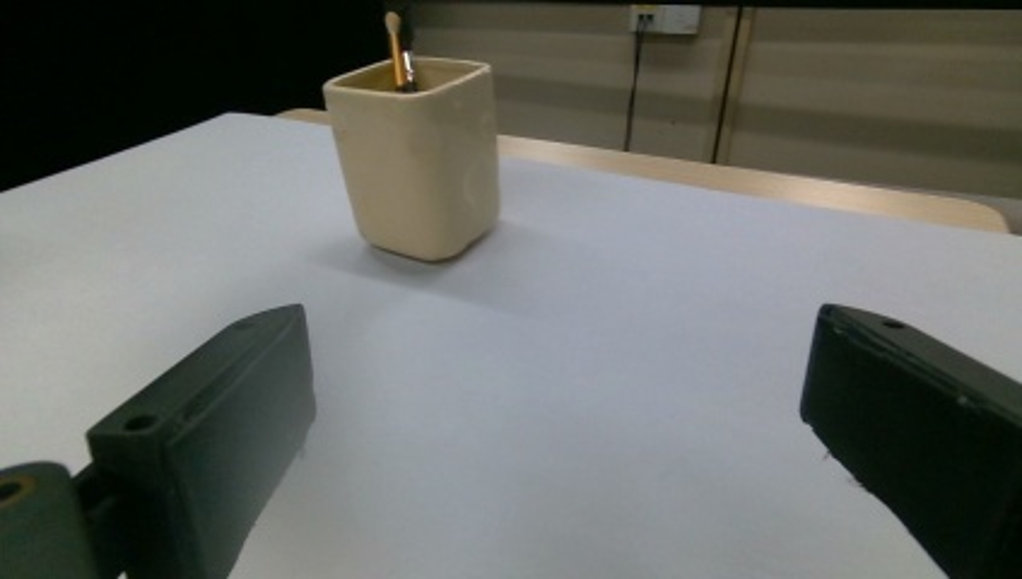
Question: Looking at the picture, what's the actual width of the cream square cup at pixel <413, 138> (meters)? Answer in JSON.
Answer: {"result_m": 0.098}

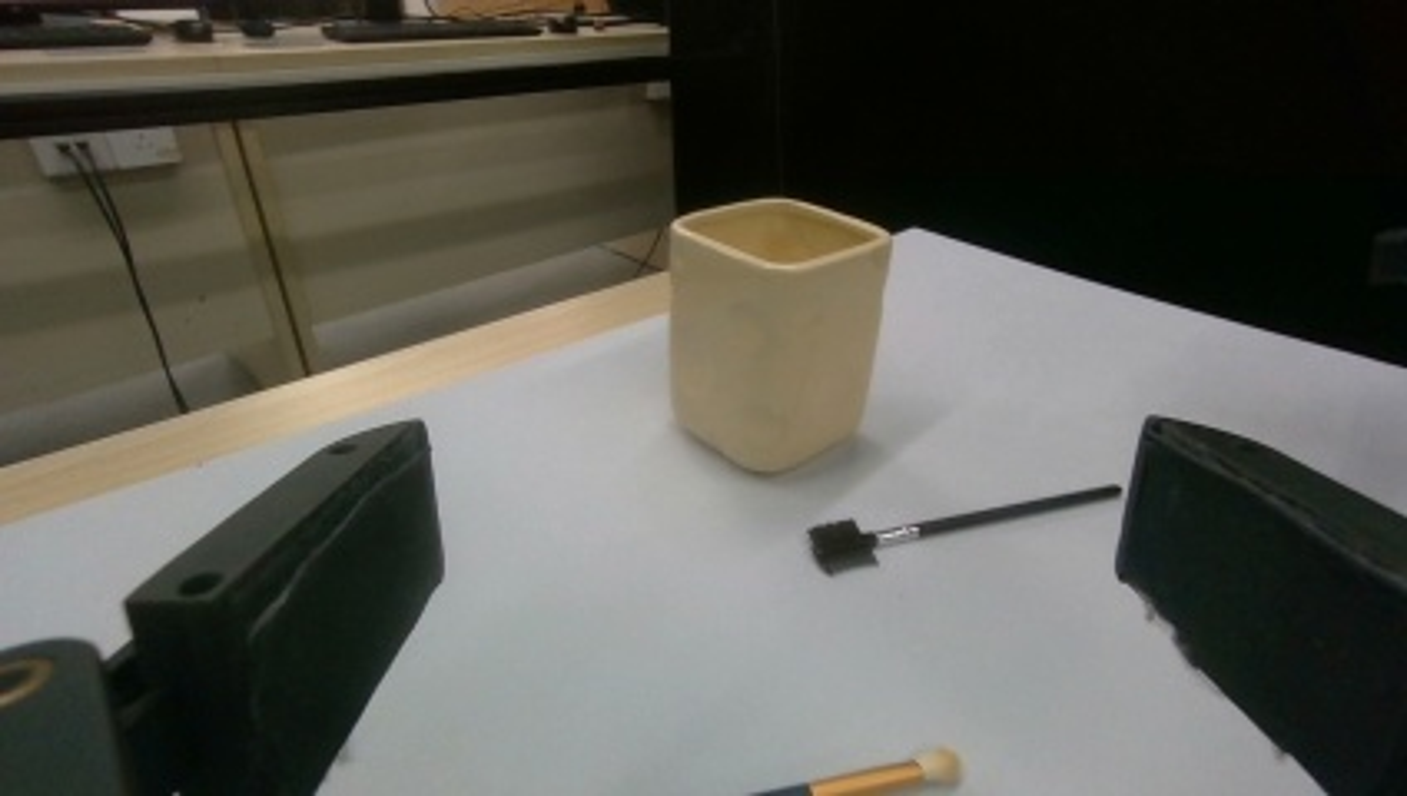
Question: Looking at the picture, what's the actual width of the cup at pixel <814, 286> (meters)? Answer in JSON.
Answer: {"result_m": 0.097}

